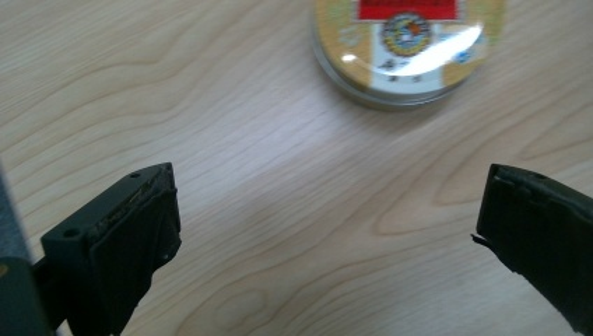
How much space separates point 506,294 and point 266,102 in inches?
4.89

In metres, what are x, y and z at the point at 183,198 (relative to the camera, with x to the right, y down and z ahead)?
(-0.049, 0.013, 0.133)

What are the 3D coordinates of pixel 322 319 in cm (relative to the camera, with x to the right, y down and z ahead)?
(1.0, 6.1, 12.2)

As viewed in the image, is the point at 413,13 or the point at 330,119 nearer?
the point at 413,13

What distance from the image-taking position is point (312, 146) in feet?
0.427

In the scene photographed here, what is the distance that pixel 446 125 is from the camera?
0.126 meters

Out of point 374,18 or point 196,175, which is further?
point 196,175

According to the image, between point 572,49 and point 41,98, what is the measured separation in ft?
0.783

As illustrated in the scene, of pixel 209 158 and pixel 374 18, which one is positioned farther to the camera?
pixel 209 158

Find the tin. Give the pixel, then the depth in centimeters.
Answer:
(409, 42), 10.8 centimeters

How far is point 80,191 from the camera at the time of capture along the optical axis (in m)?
0.138

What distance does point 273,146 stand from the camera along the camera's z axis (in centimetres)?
13.2

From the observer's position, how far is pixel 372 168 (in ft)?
0.416

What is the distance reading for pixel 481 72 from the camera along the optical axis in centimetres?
12.7

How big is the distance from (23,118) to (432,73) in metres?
0.184

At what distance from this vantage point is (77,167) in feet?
0.456

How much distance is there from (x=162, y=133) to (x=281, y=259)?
77mm

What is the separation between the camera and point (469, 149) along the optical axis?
0.125 meters
